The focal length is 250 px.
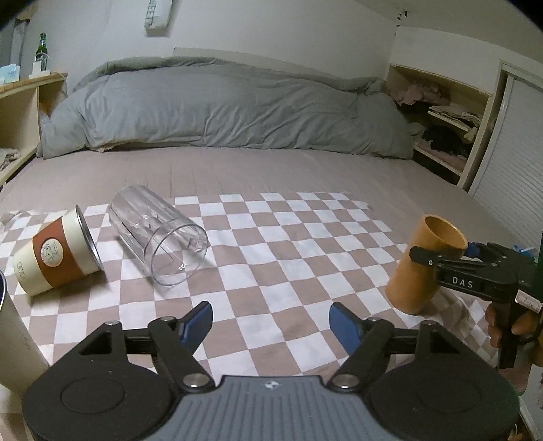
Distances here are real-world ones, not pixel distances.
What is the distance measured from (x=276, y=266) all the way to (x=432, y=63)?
5.575ft

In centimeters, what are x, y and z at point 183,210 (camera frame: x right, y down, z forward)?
(-14.0, -6.0, 39.2)

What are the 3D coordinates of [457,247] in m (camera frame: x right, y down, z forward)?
(0.213, 0.000, 0.231)

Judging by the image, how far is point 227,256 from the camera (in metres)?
0.329

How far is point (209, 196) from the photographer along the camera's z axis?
1.445 feet

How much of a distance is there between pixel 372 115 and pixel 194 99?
1009 mm

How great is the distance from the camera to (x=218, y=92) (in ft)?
2.911

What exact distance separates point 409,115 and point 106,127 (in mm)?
1774

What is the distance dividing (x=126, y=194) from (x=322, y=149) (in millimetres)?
1010

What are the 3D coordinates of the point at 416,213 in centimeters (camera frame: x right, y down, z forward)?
(50.3, -11.8, 76.8)

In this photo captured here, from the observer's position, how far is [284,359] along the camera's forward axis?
0.229m

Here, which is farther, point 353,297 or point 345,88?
point 345,88

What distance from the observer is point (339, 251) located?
1.253 ft

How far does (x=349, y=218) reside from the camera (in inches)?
18.61

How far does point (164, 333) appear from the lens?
0.284 feet

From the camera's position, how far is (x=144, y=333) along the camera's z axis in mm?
89

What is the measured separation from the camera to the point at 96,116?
65.7 cm

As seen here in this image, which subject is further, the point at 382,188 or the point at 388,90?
the point at 388,90

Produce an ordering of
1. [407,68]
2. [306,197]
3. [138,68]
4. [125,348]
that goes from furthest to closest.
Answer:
[407,68] > [138,68] > [306,197] > [125,348]

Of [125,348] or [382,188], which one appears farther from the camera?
[382,188]

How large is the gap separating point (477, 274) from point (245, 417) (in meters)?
0.226

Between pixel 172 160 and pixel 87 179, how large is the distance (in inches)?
11.45

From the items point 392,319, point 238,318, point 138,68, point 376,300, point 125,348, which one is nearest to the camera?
point 125,348
